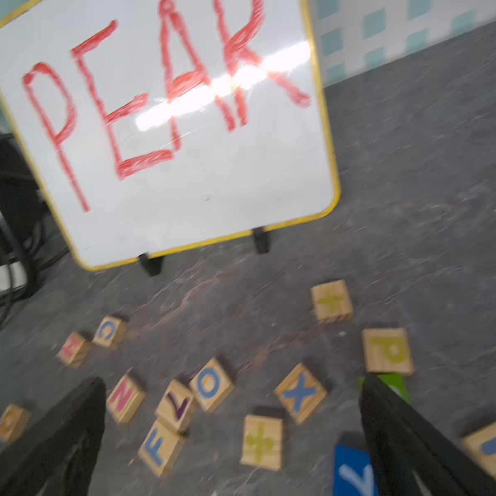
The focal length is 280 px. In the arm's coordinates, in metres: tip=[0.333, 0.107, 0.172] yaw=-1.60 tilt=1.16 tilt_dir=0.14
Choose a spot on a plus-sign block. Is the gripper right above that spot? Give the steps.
Plus-sign block: at (262, 438)
Spot straight below the gripper: (309, 441)
Error right in the image ≈ -0.034 m
Error up in the image ≈ 0.001 m
Image right, in the arm's axes = (cos(yaw), sin(yaw)) = (cos(-1.60), sin(-1.60)) = (-0.029, -1.000)
Image up, in the arm's axes = (-sin(yaw), cos(yaw)) = (1.000, -0.029)
Move = error right · image right + error up · image up = -0.034 · (-0.029, -1.000) + 0.001 · (1.000, -0.029) = (0.002, 0.034) m
New position = tip + move = (0.333, 0.107) + (0.002, 0.034) = (0.335, 0.141) m
Distance to move = √(0.002² + 0.034²) = 0.034 m
Lined up (within 0.02 m)? 0.034 ≥ 0.02, so no
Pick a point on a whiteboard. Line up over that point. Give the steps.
Whiteboard: at (235, 174)
Spot straight below the gripper: (309, 441)
Error right in the image ≈ -0.032 m
Error up in the image ≈ 0.218 m
Image right, in the arm's axes = (cos(yaw), sin(yaw)) = (cos(-1.60), sin(-1.60)) = (-0.029, -1.000)
Image up, in the arm's axes = (-sin(yaw), cos(yaw)) = (1.000, -0.029)
Move = error right · image right + error up · image up = -0.032 · (-0.029, -1.000) + 0.218 · (1.000, -0.029) = (0.219, 0.026) m
New position = tip + move = (0.333, 0.107) + (0.219, 0.026) = (0.552, 0.133) m
Distance to move = √(0.219² + 0.026²) = 0.221 m
Already lined up (within 0.02 m)? 0.221 ≥ 0.02, so no
